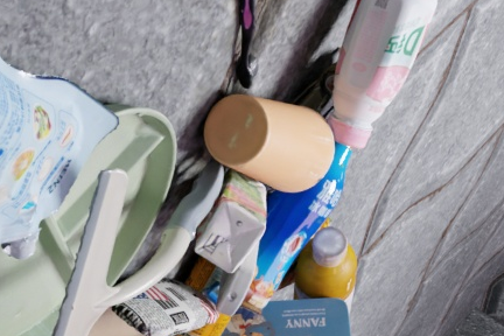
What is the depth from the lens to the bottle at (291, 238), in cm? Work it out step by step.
Opposite edges: (352, 150), (243, 302)
Physical size across the line of sight ≈ 19.2 cm
Size in pixels = √((352 - 243)² + (302 - 150)²) = 187 px
Focal length ≈ 1070 px
Distance = focal length · physical size / size in pixels = 1070 · 19.2 / 187 = 109.9 cm
